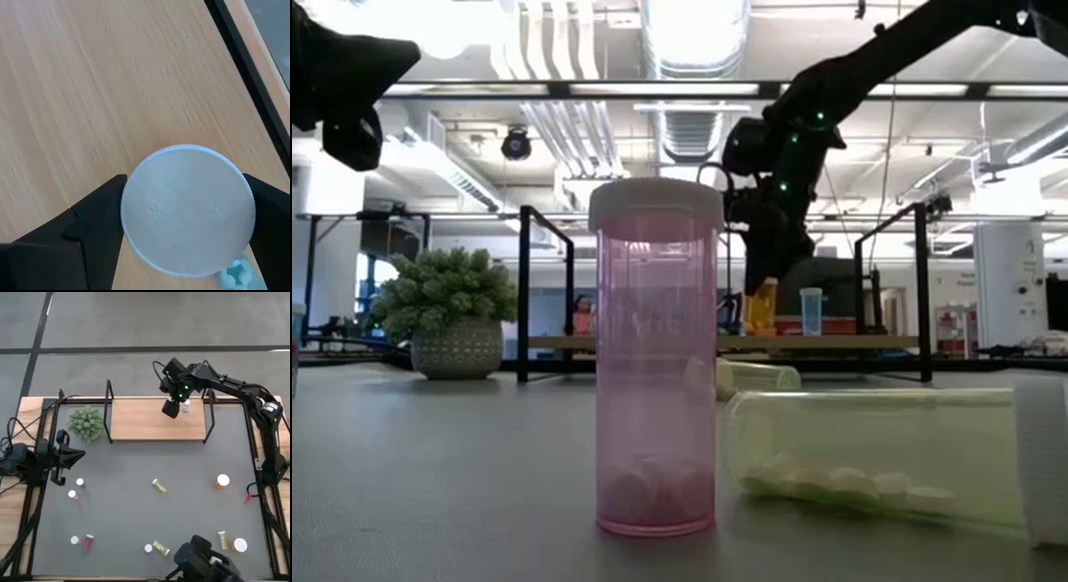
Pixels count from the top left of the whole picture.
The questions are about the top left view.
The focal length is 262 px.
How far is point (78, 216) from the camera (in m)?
0.068
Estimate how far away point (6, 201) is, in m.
0.162
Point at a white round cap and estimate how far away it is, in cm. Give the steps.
Pixel: (188, 208)
Edge pixels: (121, 211), (255, 211)
Size in pixels = 255 - 121 = 134 px
Actual size ≈ 4.3 cm
Distance from the camera = focal length * actual size / size in pixels = 262 * 4.3 / 134 = 8.4 cm
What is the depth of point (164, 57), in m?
0.161
